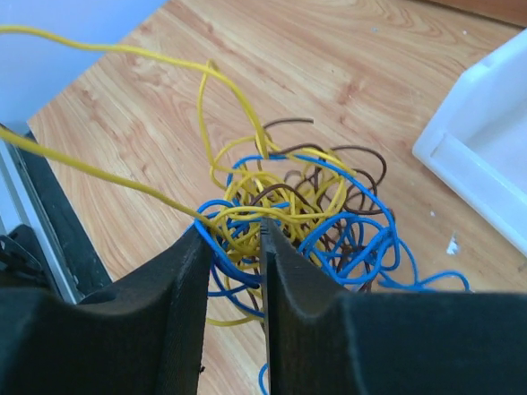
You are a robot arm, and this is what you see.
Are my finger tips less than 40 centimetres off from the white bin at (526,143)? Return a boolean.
true

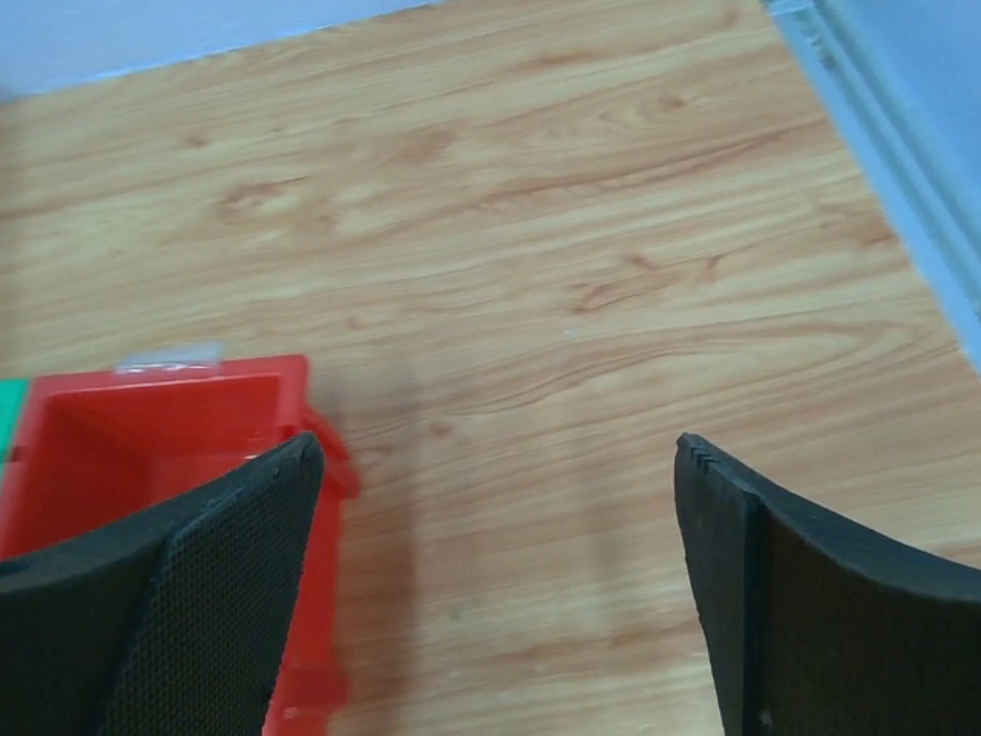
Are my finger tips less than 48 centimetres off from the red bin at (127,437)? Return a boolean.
true

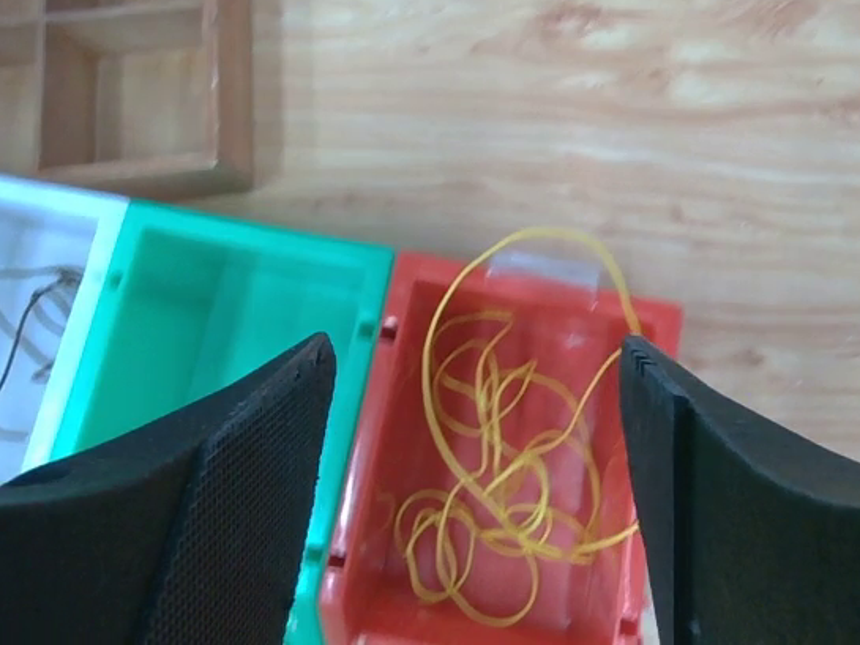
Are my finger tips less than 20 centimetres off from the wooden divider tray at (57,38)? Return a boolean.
false

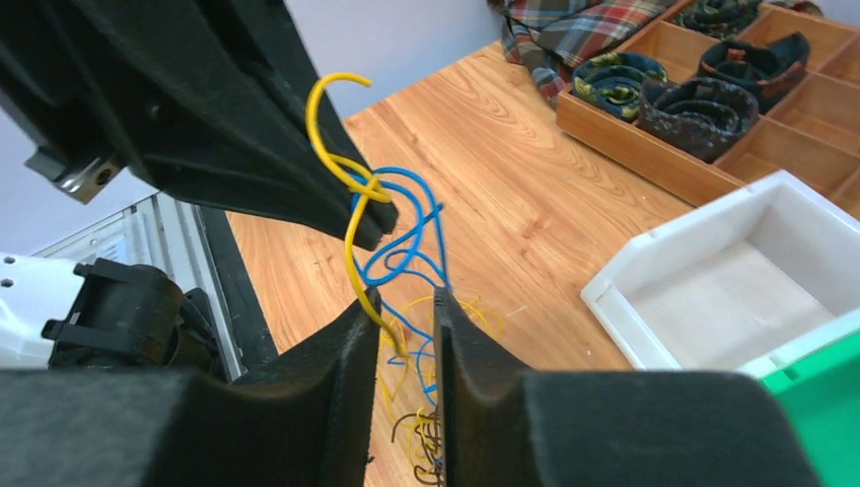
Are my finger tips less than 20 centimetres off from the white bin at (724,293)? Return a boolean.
false

